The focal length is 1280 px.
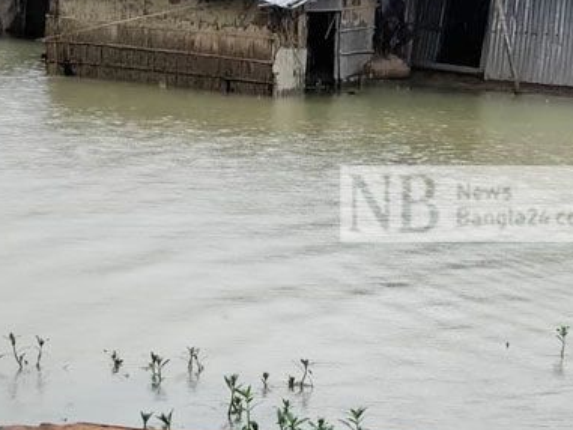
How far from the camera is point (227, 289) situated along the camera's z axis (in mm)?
6101

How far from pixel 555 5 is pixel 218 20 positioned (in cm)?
391

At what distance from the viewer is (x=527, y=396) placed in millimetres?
4840

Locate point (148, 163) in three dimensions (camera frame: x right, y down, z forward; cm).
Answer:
(-100, -38, 927)

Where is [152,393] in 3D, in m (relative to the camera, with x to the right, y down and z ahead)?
(-0.51, 0.68, 4.85)

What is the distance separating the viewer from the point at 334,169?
30.8 ft

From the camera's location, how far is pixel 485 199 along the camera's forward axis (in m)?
8.57

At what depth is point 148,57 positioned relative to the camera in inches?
554

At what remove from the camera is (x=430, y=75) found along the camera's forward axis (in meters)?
15.7

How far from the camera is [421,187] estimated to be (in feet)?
29.3

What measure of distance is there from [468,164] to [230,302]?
4410 mm

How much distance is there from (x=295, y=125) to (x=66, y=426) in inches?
290

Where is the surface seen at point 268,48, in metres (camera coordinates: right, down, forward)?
(-0.19, -1.74, 13.40)

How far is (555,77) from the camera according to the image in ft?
48.1

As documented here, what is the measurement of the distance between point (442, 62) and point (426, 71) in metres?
0.35

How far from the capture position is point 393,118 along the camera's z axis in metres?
12.3
